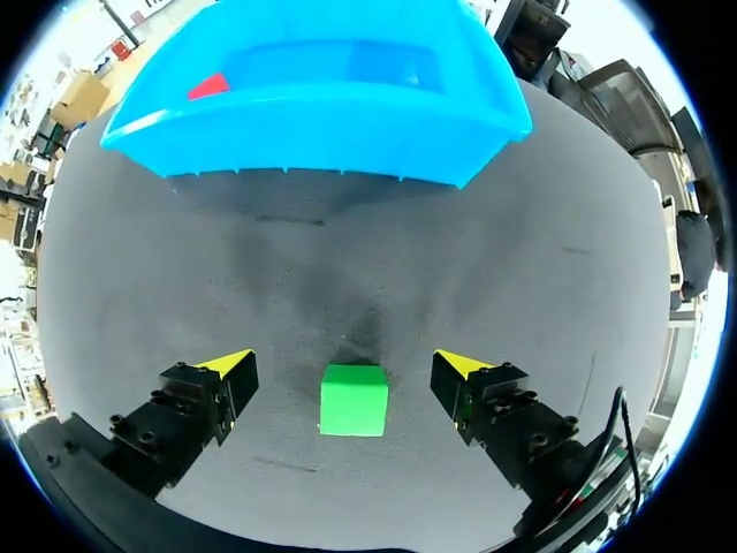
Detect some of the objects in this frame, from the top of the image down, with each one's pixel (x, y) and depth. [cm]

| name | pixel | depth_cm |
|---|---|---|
| red block | [217, 84] | 11.0 |
| green cube | [354, 398] | 9.4 |

